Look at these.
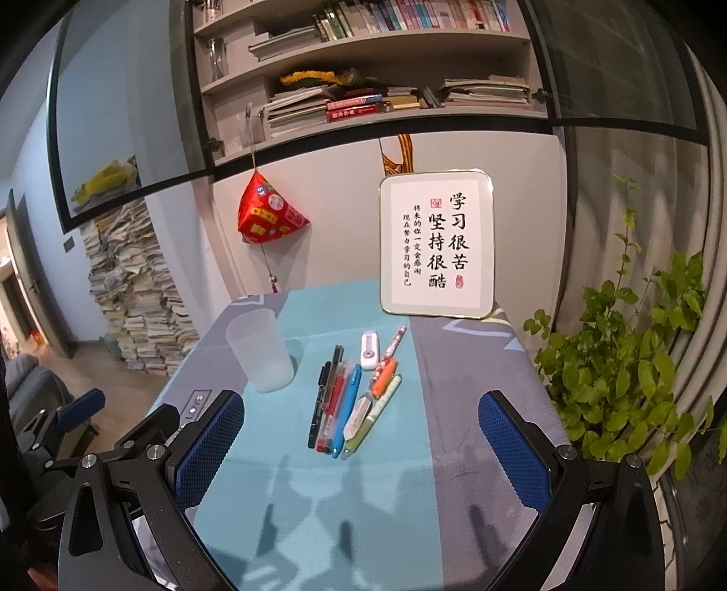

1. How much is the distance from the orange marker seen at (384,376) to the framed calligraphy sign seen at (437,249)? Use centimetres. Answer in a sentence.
The direct distance between the orange marker seen at (384,376) and the framed calligraphy sign seen at (437,249) works out to 22.2 cm.
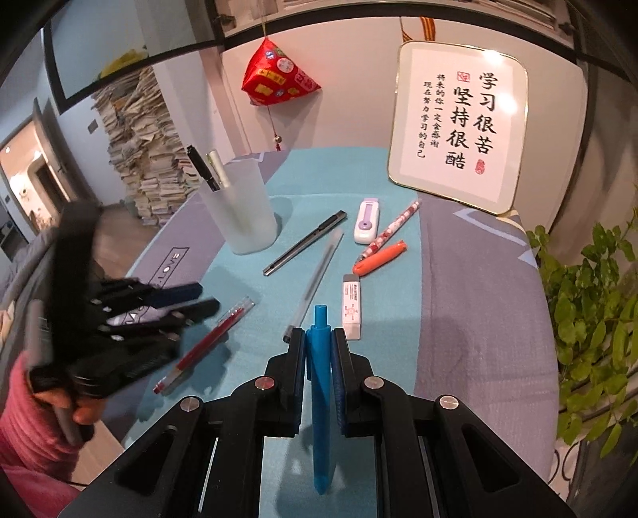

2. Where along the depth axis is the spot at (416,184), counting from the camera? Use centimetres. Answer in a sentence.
From where the picture was taken, the spot at (416,184) is about 31.8 cm away.
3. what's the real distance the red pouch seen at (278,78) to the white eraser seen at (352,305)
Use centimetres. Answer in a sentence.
From the red pouch seen at (278,78) to the white eraser seen at (352,305) it is 54.9 cm.
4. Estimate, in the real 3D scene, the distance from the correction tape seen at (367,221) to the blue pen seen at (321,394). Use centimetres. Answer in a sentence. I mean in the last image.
In the real scene, the correction tape seen at (367,221) and the blue pen seen at (321,394) are separated by 20.7 cm, point to point.
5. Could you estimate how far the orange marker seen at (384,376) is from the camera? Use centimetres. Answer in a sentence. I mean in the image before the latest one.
By my estimate, the orange marker seen at (384,376) is 34.5 cm from the camera.
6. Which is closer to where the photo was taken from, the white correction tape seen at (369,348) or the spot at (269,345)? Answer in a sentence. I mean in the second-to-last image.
Measured from the camera, the closer of the white correction tape seen at (369,348) and the spot at (269,345) is the spot at (269,345).
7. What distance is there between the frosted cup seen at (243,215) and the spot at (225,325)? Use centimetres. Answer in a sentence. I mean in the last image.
The actual distance between the frosted cup seen at (243,215) and the spot at (225,325) is close to 11.9 cm.
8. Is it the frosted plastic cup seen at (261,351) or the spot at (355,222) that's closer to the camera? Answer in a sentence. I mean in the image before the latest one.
Out of the frosted plastic cup seen at (261,351) and the spot at (355,222), closest to the camera is the frosted plastic cup seen at (261,351).
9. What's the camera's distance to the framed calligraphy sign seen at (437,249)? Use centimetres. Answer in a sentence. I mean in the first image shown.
The z-distance from the camera to the framed calligraphy sign seen at (437,249) is 43.3 cm.
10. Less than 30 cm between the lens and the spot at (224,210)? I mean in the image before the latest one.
no
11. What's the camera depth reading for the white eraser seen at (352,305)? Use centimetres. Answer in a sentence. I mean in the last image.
Seen from the camera, the white eraser seen at (352,305) lies at a depth of 21.4 cm.
